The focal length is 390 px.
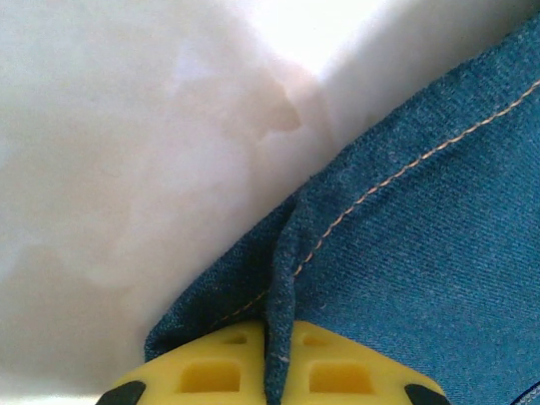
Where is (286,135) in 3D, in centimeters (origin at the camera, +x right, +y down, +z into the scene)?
(0.3, -1.3, 7.8)

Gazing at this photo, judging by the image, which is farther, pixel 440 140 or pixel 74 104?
pixel 440 140

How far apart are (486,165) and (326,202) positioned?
4.3 centimetres

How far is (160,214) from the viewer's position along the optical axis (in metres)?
0.073

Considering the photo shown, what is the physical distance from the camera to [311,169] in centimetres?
8.4

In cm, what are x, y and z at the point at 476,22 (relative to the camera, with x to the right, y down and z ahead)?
(4.7, -4.1, 8.7)

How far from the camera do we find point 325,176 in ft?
0.272

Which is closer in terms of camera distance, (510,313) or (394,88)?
(394,88)

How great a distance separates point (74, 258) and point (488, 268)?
4.07 inches

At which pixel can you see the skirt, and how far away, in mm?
(437, 244), 98 mm

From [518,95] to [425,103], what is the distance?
0.080ft

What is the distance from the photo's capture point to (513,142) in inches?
3.76

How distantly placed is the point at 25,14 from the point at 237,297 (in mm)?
61

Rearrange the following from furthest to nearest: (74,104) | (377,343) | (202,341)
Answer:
(377,343), (202,341), (74,104)

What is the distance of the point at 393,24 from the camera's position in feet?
0.256

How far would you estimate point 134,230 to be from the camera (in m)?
0.073

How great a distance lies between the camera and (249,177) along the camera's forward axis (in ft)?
0.257

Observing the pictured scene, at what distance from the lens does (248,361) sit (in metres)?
0.072
